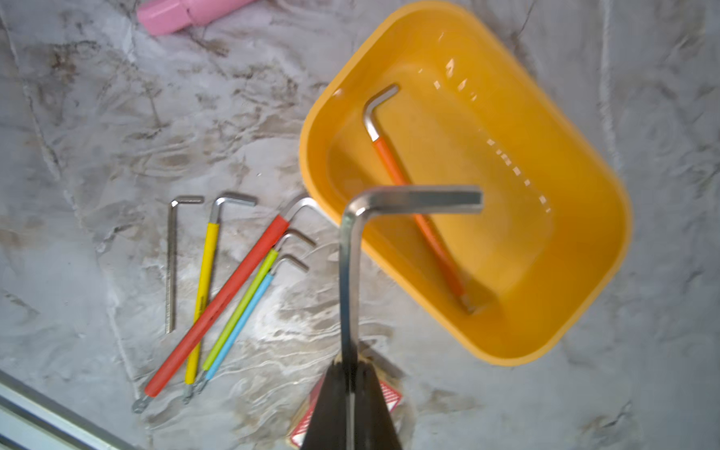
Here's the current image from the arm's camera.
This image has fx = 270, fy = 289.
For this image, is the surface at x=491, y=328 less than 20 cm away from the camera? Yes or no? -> no
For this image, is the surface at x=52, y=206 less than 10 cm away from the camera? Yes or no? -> no
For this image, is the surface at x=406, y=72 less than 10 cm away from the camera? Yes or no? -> no
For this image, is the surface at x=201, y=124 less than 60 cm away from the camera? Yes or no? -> yes
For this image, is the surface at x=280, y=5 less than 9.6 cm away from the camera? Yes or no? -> no
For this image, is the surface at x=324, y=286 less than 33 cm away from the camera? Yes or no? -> yes
